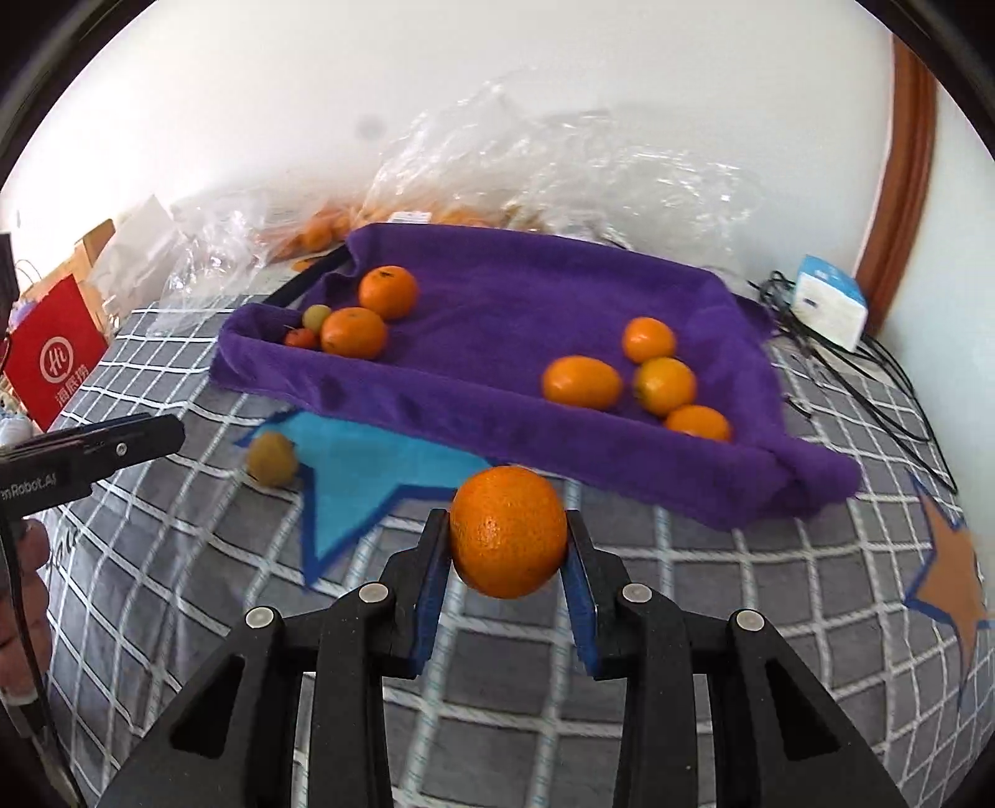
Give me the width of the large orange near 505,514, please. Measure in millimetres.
32

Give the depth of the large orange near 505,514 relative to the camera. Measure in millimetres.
99

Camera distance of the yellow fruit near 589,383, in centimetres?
18.6

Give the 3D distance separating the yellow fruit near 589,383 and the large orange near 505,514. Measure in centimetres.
10.6

